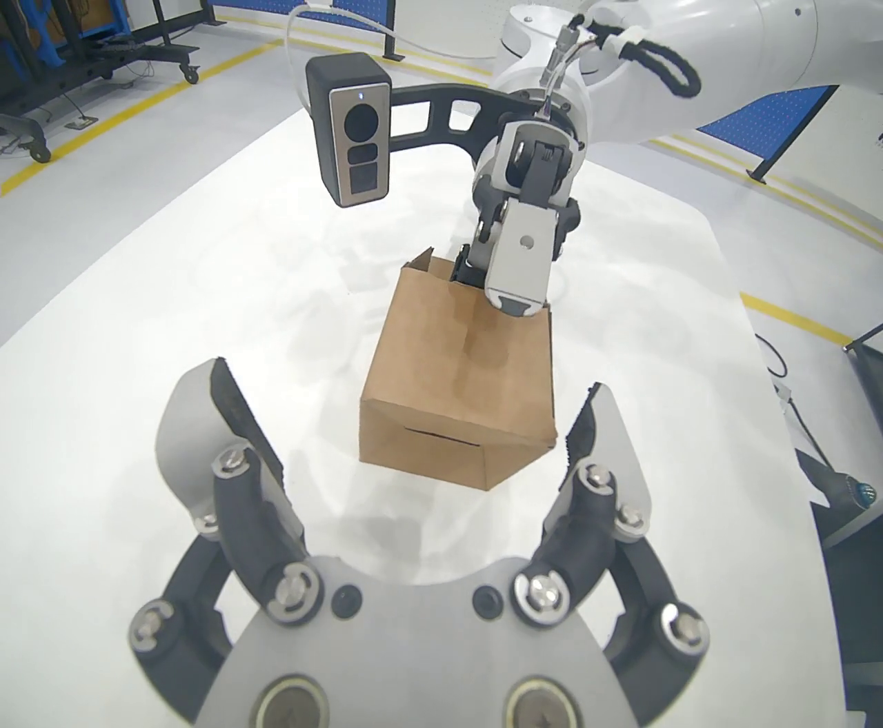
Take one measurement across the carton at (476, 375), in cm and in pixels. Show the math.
Physical span ≈ 8.1 cm
Opposite edges: (375, 351), (553, 393)
Span in the image = sqrt((553 - 375)^2 + (393 - 351)^2) = 183 px
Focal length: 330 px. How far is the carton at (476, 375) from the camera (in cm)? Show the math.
Depth = focal length * physical span / span in the image = 330 * 8.1 / 183 = 14.6 cm
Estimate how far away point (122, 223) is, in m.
1.078
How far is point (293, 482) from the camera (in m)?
0.179
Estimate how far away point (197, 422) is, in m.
0.076
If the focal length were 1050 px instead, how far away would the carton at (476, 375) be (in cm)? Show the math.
Depth = focal length * physical span / span in the image = 1050 * 8.1 / 183 = 46.5 cm
